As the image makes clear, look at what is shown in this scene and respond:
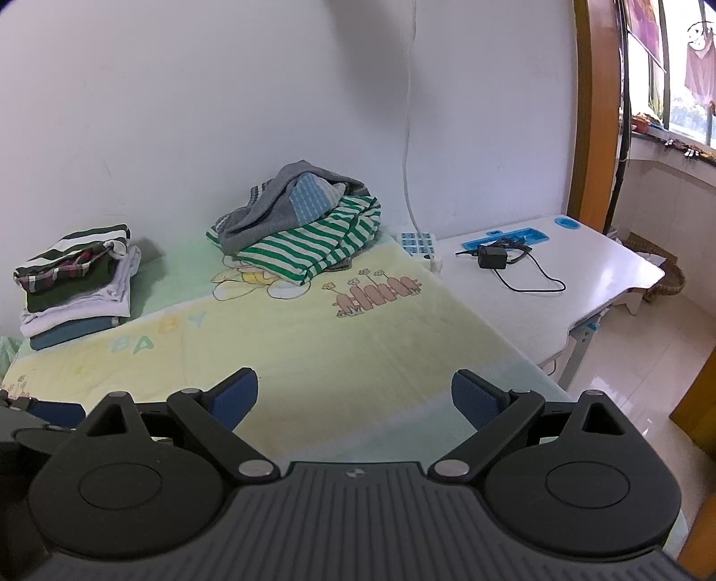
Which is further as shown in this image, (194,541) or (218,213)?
(218,213)

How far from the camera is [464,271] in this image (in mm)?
745

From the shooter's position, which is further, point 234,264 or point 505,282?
point 505,282

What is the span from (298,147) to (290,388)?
20.60 inches

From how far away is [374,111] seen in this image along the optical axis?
2.197ft

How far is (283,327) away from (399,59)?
0.65 meters

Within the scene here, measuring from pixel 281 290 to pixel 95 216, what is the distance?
464 millimetres

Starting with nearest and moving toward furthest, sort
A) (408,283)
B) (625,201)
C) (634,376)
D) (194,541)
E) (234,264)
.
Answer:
(194,541), (408,283), (234,264), (634,376), (625,201)

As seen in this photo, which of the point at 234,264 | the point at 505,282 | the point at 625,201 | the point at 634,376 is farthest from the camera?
the point at 625,201

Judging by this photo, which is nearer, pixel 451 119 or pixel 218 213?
pixel 218 213

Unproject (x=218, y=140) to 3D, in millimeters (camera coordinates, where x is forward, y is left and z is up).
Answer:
(574, 282, 310)

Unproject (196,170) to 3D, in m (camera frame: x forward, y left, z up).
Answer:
(0.585, 0.331, 0.253)

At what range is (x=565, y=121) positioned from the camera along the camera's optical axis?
35.64 inches

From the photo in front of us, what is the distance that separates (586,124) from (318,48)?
1.00 m

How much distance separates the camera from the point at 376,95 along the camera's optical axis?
653 mm

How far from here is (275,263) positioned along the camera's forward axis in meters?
0.52

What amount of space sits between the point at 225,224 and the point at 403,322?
0.39 meters

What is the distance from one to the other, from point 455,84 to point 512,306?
0.57m

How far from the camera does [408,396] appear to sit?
1.017ft

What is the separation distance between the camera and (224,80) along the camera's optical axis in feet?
1.68

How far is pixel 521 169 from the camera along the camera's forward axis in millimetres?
925

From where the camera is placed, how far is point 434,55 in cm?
64.3

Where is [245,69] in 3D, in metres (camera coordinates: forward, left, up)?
(0.518, 0.224, 0.445)
